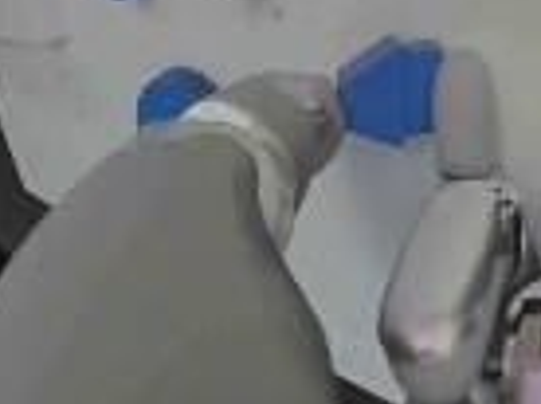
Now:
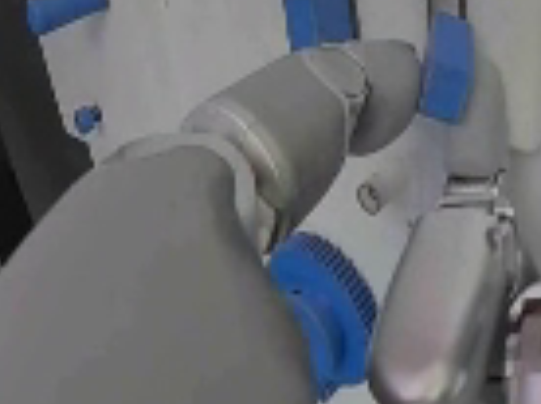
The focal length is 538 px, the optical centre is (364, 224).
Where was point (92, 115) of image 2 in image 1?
out of view
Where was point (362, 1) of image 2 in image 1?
out of view
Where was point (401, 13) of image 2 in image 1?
out of view
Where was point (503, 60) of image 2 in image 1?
out of view
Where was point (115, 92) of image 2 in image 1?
out of view
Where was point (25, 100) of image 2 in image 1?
out of view
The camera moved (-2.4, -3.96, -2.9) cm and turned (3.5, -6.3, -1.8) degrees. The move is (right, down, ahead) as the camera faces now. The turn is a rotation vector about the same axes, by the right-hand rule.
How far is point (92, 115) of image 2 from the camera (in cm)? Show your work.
Same point in image 1: out of view, so can't triangulate
Depth ≈ 27.4 cm
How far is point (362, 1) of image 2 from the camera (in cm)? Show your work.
Same point in image 1: out of view, so can't triangulate
Depth ≈ 14.8 cm
